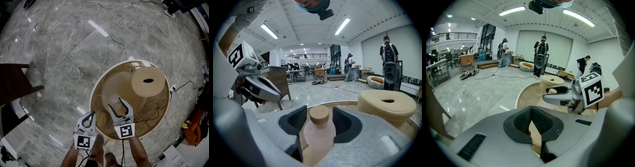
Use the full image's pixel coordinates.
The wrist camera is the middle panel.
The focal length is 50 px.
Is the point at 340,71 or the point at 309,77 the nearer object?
the point at 309,77

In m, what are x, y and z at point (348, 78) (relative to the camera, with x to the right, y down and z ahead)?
(1.734, -0.227, 2.657)

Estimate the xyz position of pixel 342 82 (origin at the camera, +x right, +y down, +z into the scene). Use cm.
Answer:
(129.9, 0.4, 253.6)

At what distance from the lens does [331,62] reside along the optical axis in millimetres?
7324

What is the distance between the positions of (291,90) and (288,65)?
254.4 centimetres

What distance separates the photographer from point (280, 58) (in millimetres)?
3927

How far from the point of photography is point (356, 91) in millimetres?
1288

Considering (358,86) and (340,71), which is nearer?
(358,86)

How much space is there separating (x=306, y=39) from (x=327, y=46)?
497.3 cm

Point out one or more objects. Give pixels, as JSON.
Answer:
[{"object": "container", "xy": [318, 133]}]

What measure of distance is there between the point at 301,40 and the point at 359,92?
4342 millimetres

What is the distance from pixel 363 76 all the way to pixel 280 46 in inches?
237.38

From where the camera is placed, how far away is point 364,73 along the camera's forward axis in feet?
7.57

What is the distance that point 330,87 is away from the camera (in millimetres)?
1876

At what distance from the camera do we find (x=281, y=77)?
0.82 m

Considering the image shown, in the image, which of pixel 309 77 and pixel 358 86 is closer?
pixel 358 86

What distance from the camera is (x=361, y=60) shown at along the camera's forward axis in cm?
249.6

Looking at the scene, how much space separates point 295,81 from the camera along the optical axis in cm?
333.9
